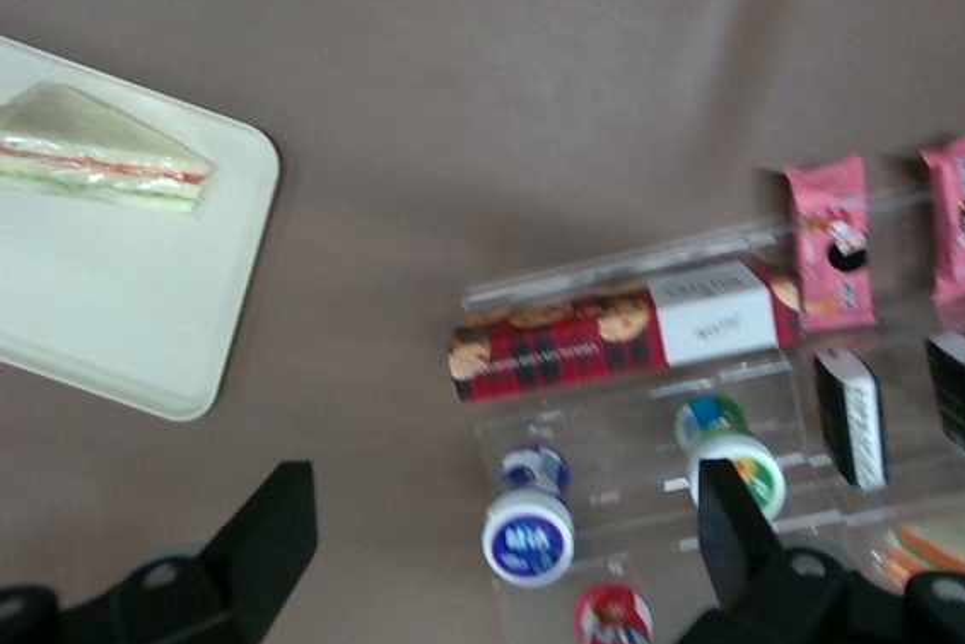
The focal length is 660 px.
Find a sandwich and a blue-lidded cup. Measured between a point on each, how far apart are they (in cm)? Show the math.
Sandwich: pixel (108, 149), depth ≈ 54.5 cm
Blue-lidded cup: pixel (526, 537), depth ≈ 39.8 cm
Difference in the image plane ≈ 43.9 cm
Depth difference = 54.5 - 39.8 = 14.7 cm
Straight-line distance = sqrt(difference in the image plane^2 + depth difference^2) = sqrt(43.9^2 + 14.7^2) = 46.3 cm
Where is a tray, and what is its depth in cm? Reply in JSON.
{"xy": [154, 325], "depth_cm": 56.5}
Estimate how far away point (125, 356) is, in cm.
57.0
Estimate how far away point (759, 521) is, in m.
0.110
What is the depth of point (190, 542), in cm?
59.6
